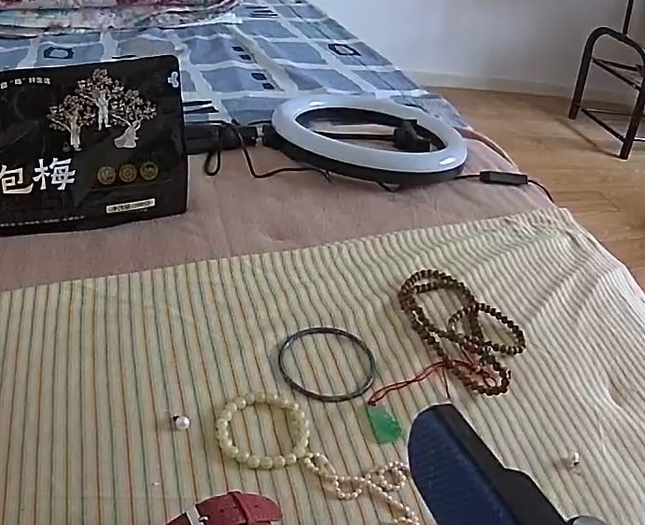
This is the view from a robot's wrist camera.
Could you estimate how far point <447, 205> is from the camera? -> 25.1 inches, roughly.
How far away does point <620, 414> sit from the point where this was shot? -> It's roughly 16.4 inches from the lens.
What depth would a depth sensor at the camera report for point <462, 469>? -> It's about 3.7 inches away.
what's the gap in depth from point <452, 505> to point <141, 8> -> That's about 39.9 inches.
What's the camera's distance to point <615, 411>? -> That's 16.5 inches.
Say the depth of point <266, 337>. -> 16.7 inches, roughly.
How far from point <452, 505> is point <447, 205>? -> About 22.1 inches, straight-line.
